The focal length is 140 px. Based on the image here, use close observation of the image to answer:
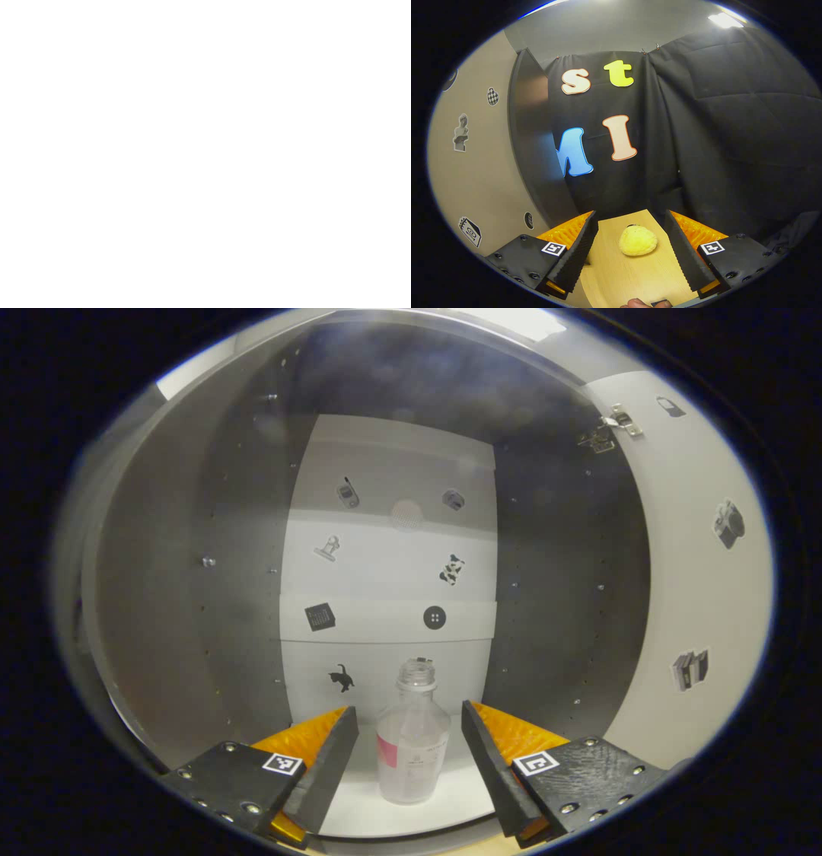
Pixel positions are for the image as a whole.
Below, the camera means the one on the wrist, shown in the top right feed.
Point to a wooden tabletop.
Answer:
[629, 273]

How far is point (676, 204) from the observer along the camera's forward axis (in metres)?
0.87

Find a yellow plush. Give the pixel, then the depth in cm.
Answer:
(637, 240), 46.3 cm

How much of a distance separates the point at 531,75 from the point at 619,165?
0.74m

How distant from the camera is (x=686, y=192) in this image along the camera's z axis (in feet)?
2.58

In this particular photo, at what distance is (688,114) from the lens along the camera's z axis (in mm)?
683

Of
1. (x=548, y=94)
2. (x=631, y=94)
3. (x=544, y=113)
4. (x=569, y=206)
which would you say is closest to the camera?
(x=544, y=113)

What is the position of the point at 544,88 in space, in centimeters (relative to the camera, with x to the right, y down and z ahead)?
(-32.0, -31.6, 47.0)

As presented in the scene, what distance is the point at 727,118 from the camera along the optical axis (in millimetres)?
486

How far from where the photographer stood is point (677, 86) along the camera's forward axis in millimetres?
696

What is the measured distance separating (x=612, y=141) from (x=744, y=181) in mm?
809

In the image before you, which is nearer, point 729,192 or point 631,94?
point 729,192

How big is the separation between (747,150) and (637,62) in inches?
39.80

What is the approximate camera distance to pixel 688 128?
0.70 metres

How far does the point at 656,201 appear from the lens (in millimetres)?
914

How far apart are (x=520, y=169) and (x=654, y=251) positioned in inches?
25.30

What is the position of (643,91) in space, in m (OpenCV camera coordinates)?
(0.181, -0.500, 0.864)

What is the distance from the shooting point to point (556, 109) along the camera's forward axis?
0.75m

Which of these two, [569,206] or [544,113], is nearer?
[544,113]
